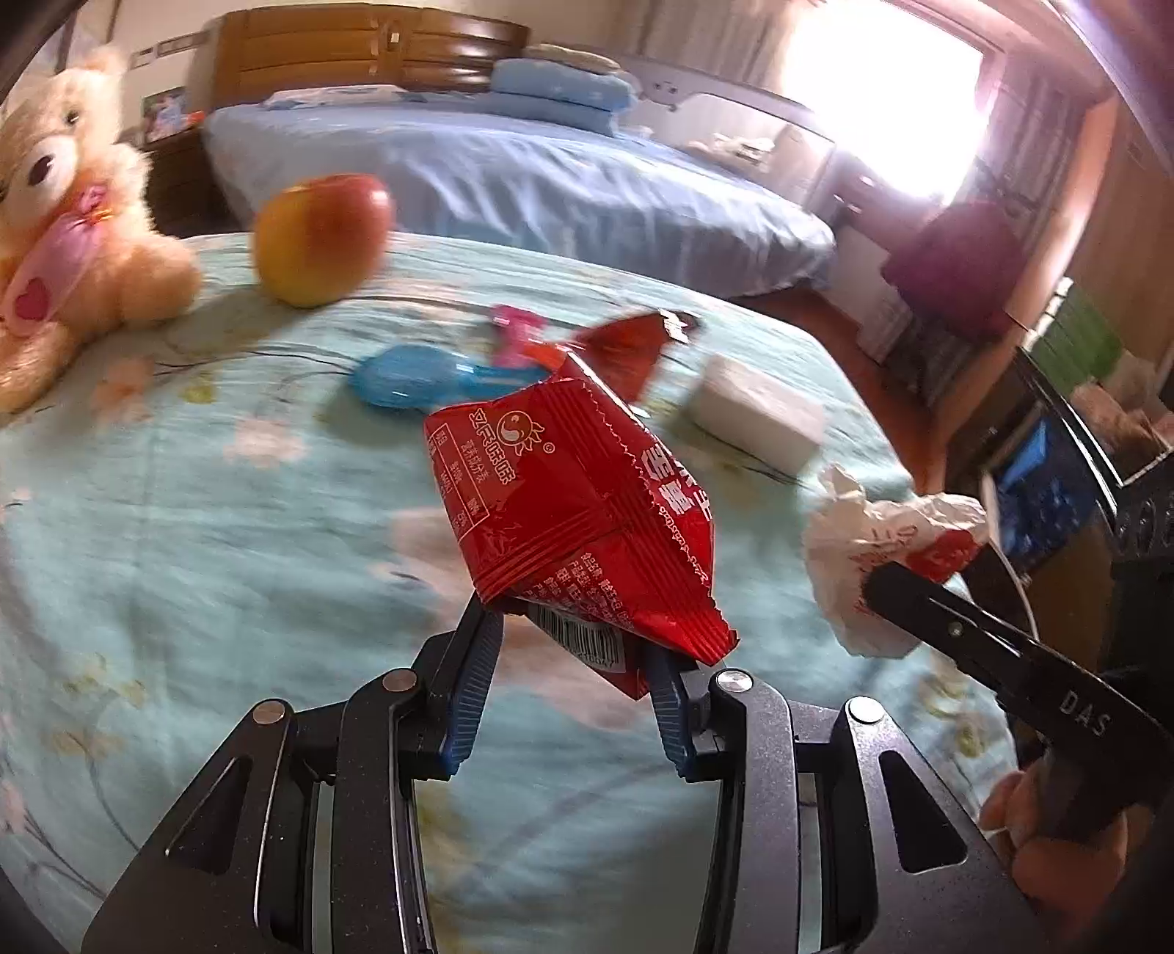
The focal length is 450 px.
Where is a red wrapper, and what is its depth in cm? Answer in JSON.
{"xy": [572, 511], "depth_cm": 9.0}
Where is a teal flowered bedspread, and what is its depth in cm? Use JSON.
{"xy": [218, 534], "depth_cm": 13.3}
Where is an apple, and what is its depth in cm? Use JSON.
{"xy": [320, 236], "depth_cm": 19.5}
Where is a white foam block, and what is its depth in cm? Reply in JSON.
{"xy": [748, 409], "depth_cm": 22.4}
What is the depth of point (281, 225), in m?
0.18
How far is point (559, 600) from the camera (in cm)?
8.7
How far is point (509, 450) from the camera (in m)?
0.10
